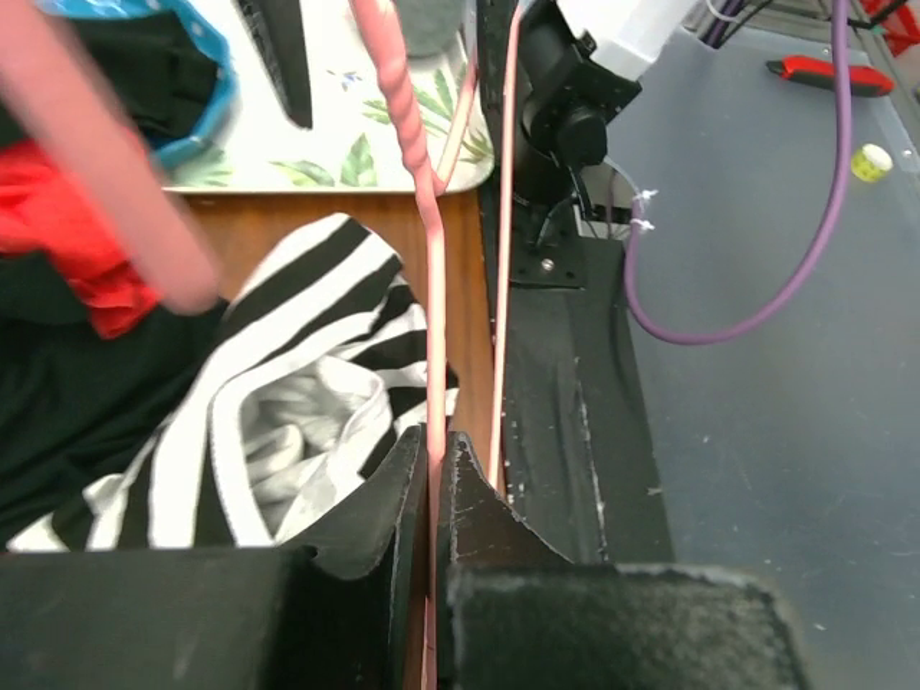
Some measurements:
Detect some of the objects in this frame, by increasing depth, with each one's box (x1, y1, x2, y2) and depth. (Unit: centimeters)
black cloth: [0, 254, 226, 543]; 29.4 cm
red cloth: [0, 141, 158, 338]; 29.9 cm
black and white striped cloth: [7, 214, 427, 552]; 30.5 cm
black cloth: [0, 12, 218, 148]; 39.0 cm
white leaf-patterned tray: [168, 0, 494, 194]; 44.8 cm
red utility knife: [766, 55, 894, 98]; 66.2 cm

